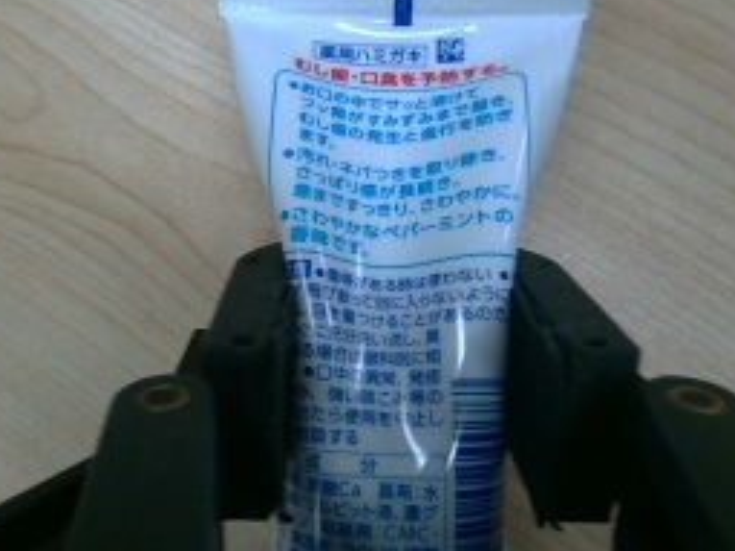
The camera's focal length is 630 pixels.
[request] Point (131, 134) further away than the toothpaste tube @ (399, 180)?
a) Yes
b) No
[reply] a
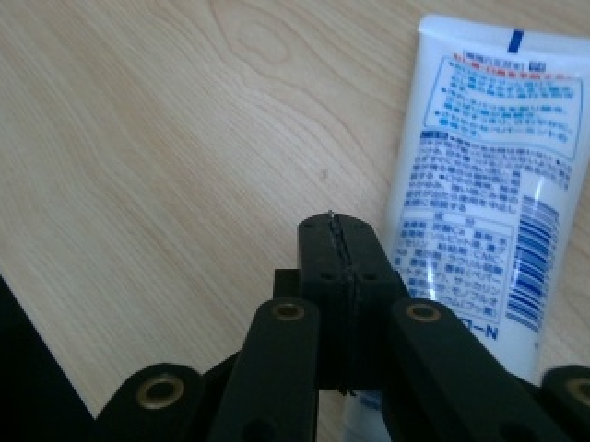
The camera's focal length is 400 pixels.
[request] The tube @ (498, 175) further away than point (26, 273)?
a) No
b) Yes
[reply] a
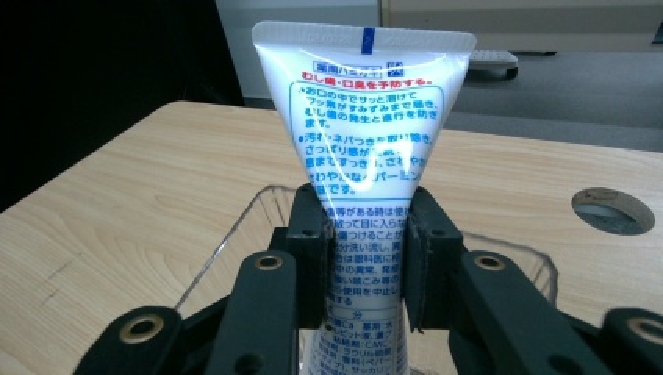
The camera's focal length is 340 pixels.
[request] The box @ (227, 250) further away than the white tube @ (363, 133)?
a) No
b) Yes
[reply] b
